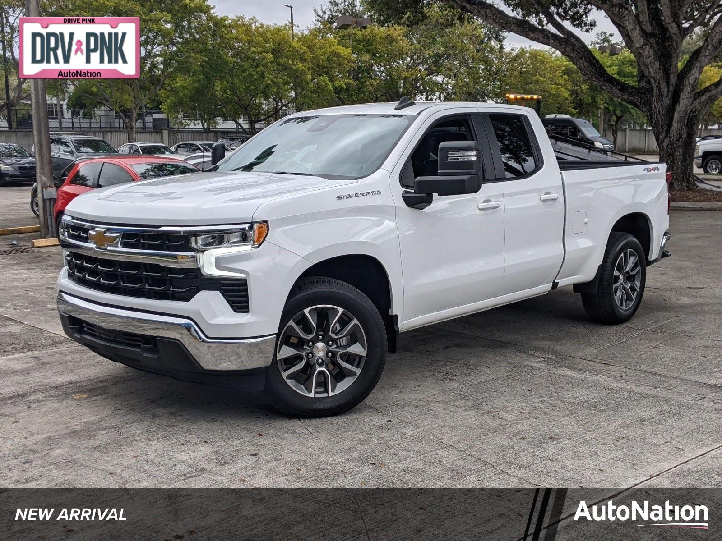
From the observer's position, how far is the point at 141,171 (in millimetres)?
12305

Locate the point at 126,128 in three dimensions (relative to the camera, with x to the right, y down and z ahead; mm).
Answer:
(-13270, -8044, 46188)

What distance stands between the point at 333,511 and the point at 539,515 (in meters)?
0.94

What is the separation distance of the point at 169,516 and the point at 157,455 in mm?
756

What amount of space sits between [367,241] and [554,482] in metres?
1.87

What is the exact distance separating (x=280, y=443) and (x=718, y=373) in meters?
3.36

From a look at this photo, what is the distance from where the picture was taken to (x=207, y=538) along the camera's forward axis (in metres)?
3.54

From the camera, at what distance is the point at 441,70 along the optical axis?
4891 cm

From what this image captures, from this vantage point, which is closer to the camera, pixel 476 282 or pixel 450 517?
pixel 450 517

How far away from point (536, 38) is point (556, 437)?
59.4 ft

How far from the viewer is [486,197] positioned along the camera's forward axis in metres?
6.01

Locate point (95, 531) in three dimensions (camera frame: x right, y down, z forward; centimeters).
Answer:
(-117, 115, 359)

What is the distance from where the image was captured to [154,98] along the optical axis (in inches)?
1971

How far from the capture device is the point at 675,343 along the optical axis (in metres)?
6.86

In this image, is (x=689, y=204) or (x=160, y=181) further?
(x=689, y=204)

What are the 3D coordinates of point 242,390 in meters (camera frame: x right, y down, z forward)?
(-0.69, 0.70, 4.75)

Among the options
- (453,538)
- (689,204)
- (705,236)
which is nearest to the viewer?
(453,538)

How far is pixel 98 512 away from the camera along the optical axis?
3768mm

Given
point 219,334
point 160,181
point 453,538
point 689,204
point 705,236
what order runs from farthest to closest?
point 689,204, point 705,236, point 160,181, point 219,334, point 453,538

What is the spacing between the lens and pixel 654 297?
8.80 m

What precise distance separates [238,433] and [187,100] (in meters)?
38.6

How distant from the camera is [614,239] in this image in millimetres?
7367

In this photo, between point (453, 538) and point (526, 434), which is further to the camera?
point (526, 434)
